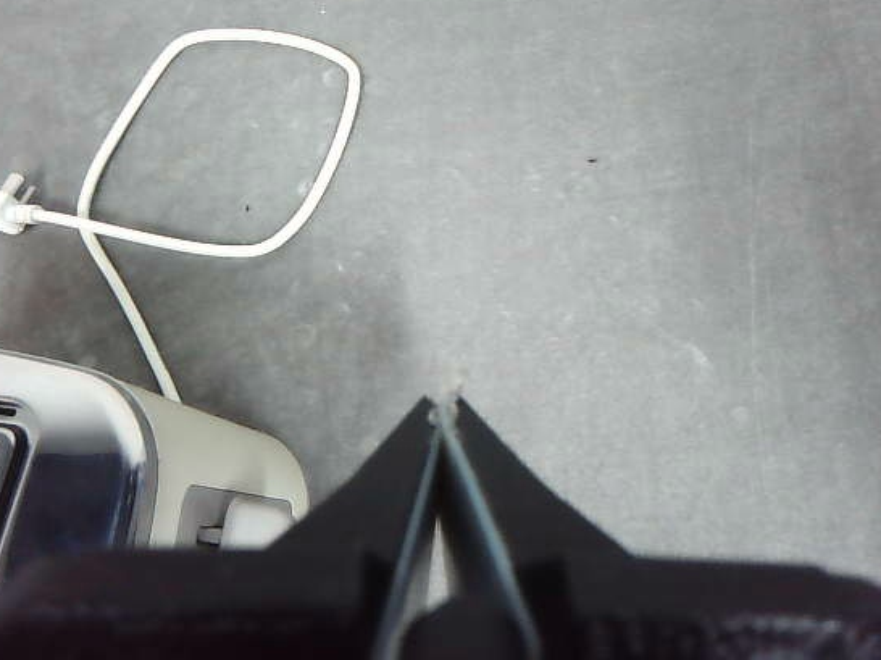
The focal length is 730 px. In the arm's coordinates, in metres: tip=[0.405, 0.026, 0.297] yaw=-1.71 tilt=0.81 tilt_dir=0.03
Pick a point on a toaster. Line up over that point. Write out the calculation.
Toaster: at (73, 442)
Spot straight below the gripper: (540, 534)
Error right in the picture ≈ -0.145 m
Error up in the picture ≈ 0.016 m
Picture right, in the arm's axes = (cos(yaw), sin(yaw)) = (cos(-1.71), sin(-1.71)) = (-0.139, -0.990)
Picture up, in the arm's axes = (-sin(yaw), cos(yaw)) = (0.990, -0.139)
Move = error right × picture right + error up × picture up = -0.145 × (-0.139, -0.990) + 0.016 × (0.990, -0.139) = (0.036, 0.141) m
Target = tip + move = (0.405, 0.026) + (0.036, 0.141) = (0.441, 0.167) m
Length of the move = √(0.036² + 0.141²) = 0.146 m
Lined up to begin with (within 0.02 m)? 0.146 ≥ 0.02, so no
